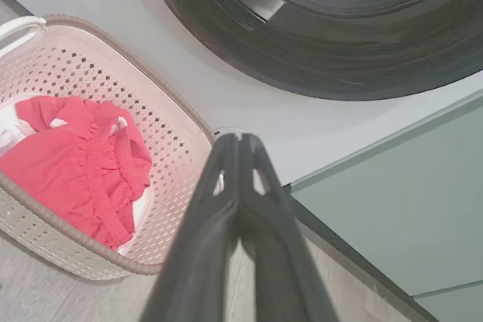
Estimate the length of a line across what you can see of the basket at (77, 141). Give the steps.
Physical size ≈ 26.1 cm
Edge pixels: (8, 235), (138, 61)
Size in the image = √((138 − 8)² + (235 − 61)²) = 217 px
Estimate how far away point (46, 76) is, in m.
0.53
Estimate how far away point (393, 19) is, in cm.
44.3
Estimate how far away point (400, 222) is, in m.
0.72
